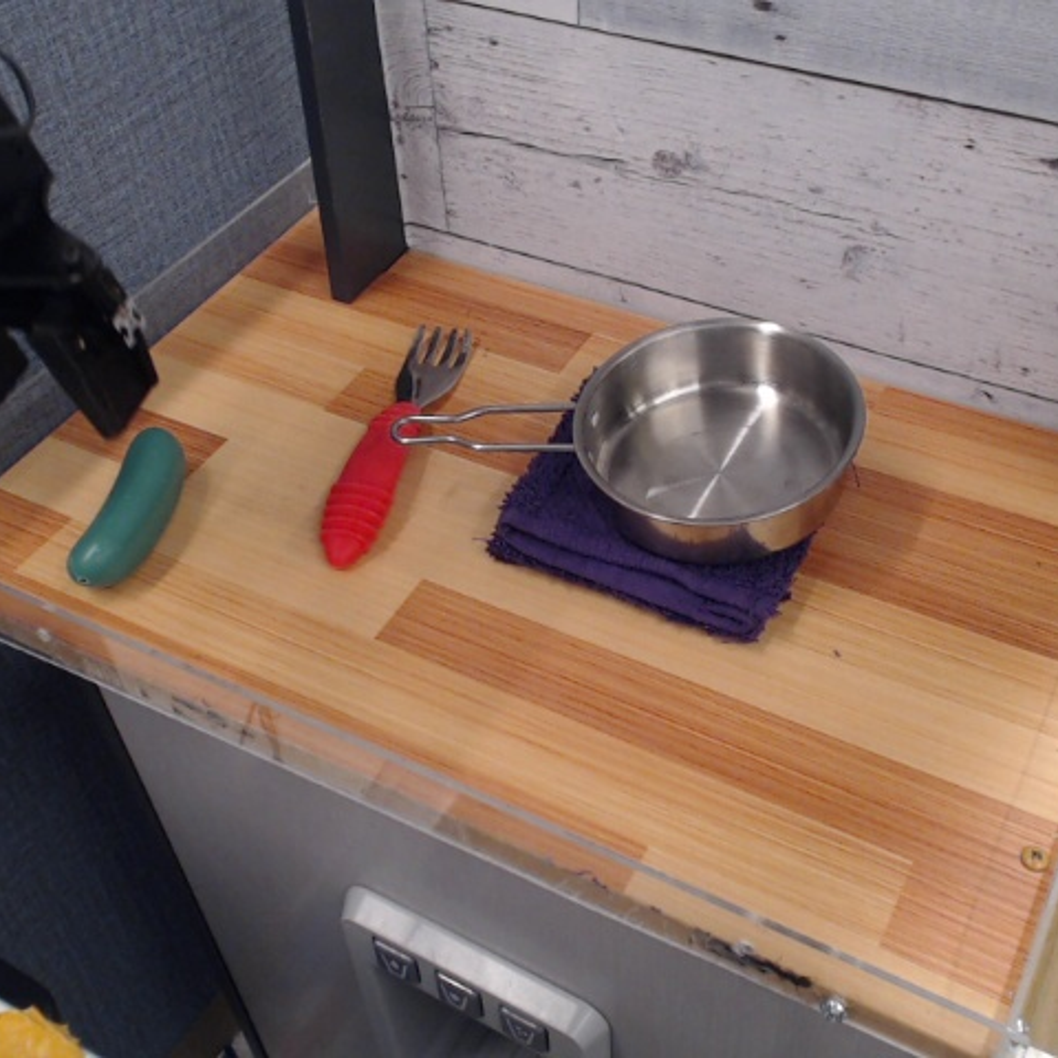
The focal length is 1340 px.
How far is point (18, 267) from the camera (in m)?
0.363
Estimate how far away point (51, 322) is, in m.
0.370
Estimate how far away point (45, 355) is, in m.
0.378
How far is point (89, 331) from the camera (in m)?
0.377
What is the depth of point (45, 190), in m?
0.384
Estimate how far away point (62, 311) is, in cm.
37.0
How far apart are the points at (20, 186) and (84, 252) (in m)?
0.038
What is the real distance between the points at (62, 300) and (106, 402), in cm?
3.6
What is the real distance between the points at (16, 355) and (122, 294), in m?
0.073
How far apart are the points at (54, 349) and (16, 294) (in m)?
0.028
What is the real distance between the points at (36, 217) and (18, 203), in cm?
0.9
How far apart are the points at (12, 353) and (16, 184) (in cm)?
7.6
